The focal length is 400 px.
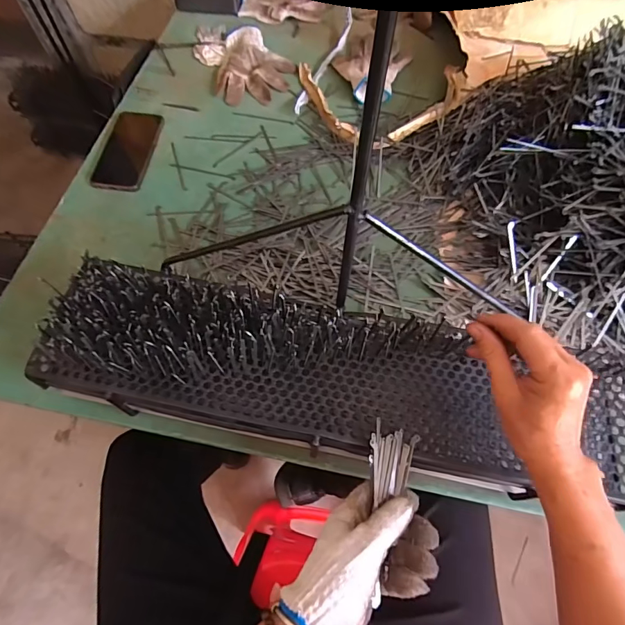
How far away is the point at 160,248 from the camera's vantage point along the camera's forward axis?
22.96 inches

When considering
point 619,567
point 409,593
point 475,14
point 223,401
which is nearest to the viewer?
point 619,567

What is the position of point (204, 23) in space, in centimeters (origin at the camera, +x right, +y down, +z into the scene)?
(-22.2, -59.8, 83.5)

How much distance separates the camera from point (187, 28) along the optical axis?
32.60 inches

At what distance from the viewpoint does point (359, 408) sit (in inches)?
15.94

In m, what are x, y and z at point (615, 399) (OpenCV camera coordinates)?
(0.308, 0.088, 0.409)

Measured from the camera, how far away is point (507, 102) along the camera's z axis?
2.070 ft

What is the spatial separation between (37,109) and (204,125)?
1060mm

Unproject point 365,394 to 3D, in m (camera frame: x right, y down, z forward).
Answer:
(0.054, 0.083, 0.410)

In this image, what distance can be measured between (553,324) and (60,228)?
2.294 feet

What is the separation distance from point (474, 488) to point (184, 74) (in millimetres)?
829

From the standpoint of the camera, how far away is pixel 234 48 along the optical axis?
0.768m

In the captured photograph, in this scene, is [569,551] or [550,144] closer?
[569,551]

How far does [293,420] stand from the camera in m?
0.392

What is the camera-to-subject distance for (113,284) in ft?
1.348

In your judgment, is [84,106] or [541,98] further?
[84,106]

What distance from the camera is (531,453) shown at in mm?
305

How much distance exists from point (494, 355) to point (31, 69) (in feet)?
5.393

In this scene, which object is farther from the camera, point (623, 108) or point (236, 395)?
point (623, 108)

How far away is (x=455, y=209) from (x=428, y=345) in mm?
292

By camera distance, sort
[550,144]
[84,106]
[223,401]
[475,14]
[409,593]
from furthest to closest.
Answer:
[84,106]
[475,14]
[550,144]
[223,401]
[409,593]

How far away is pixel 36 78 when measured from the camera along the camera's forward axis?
130.9 centimetres

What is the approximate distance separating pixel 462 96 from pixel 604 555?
0.674 metres
